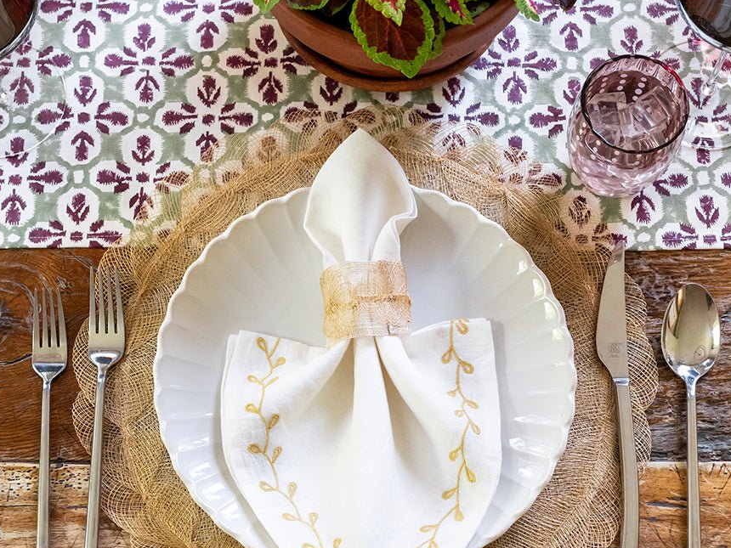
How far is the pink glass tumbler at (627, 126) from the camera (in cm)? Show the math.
Edges: (627, 55), (627, 196)
Actual span: about 14.3 cm
Span in pixels = 196 - 55 = 141 px
Focal length: about 830 px
Depth = focal length * actual span / span in pixels = 830 * 14.3 / 141 = 84.2 cm
